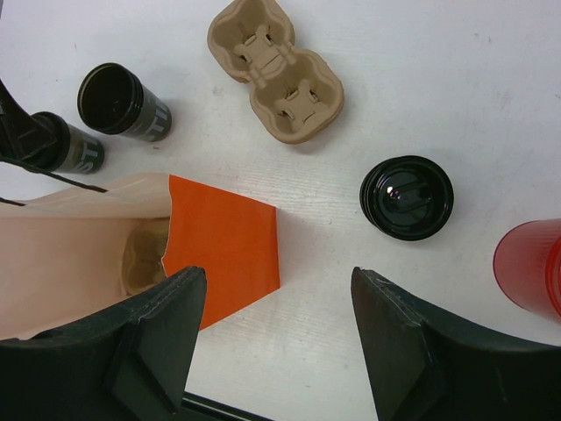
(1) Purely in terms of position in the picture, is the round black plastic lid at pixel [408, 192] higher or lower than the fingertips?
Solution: Higher.
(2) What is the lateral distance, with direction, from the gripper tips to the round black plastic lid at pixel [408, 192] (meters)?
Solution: Right 0.145 meters.
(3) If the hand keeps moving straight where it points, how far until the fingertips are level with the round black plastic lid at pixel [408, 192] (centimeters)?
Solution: 17.7 centimeters.
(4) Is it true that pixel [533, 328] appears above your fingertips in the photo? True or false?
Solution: False.
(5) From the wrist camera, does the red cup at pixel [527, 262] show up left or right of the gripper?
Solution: Right.
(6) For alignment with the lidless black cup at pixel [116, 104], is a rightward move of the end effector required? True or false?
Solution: False.
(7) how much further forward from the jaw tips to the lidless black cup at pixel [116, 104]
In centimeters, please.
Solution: 30.8 centimeters.
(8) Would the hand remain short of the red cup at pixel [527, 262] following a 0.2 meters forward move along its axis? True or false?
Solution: False.
